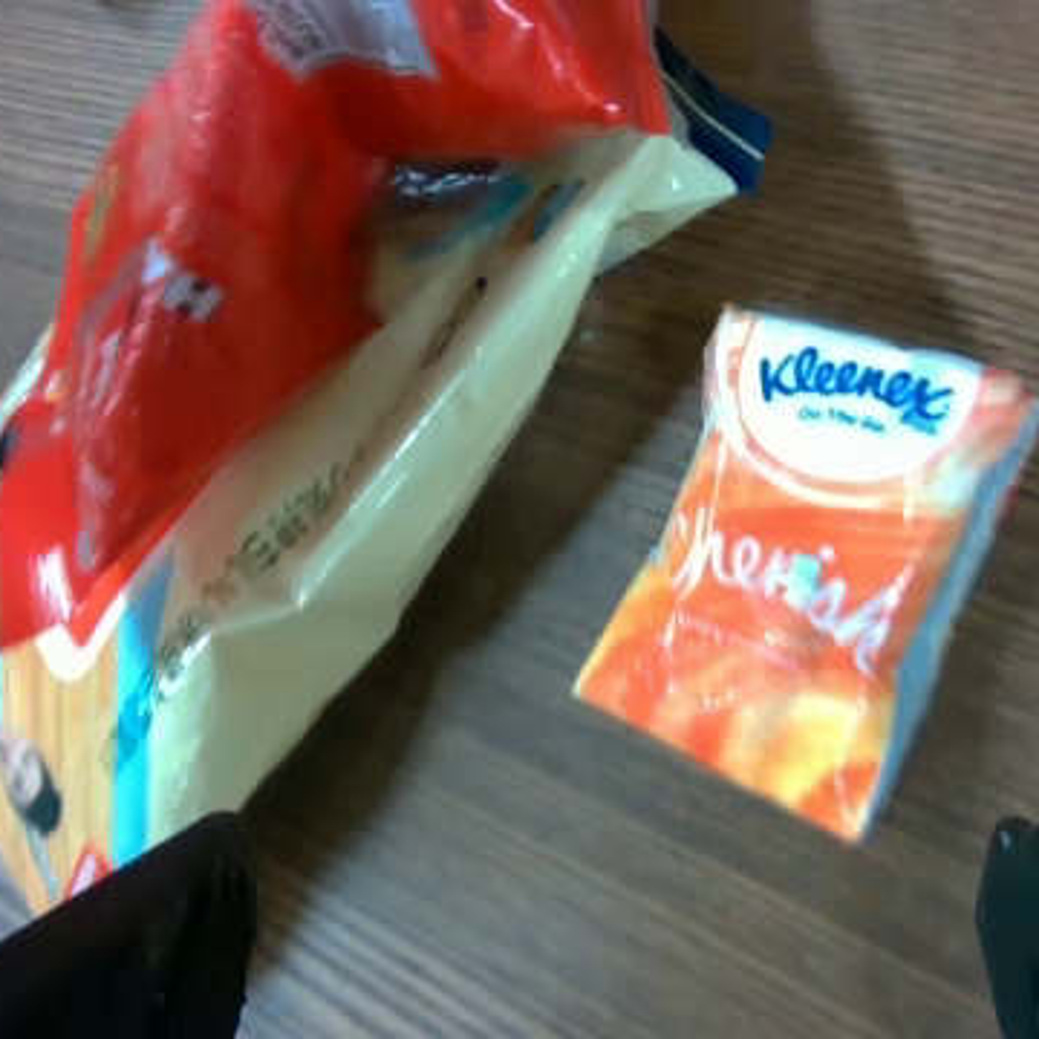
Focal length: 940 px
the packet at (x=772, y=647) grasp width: 5 centimetres
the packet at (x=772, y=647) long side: 7 centimetres
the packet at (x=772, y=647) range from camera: 14 centimetres
